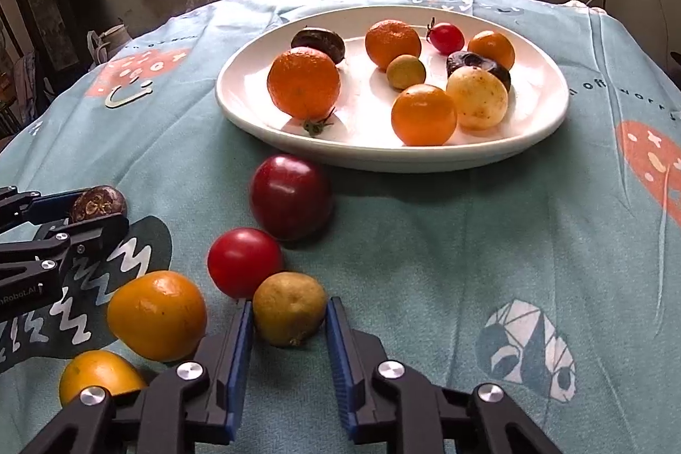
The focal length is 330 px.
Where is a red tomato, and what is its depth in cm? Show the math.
Pixel: (243, 258)
Edge pixels: (215, 284), (270, 235)
Apparent size = √((270 − 215)² + (284 − 235)²) = 74 px
True size ≈ 3.0 cm
Depth = focal length × true size ÷ apparent size = 330 × 3.0 ÷ 74 = 13.4 cm
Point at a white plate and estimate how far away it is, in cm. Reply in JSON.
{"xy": [360, 136], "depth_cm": 18.8}
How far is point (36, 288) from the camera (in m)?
0.114
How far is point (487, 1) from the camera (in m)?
0.320
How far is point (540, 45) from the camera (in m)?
0.221
